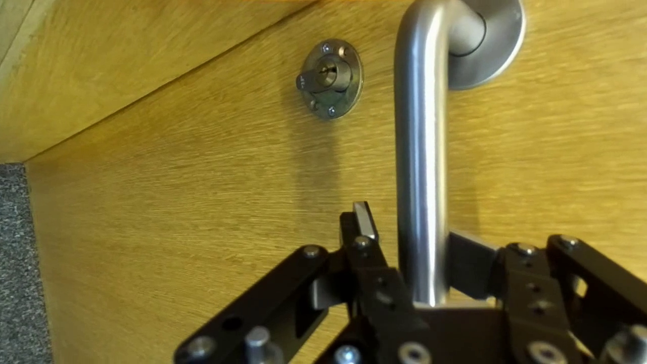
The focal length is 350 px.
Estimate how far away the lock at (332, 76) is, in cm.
21.5
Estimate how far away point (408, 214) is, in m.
0.135
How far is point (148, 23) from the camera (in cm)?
21.8
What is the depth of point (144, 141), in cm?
40.1
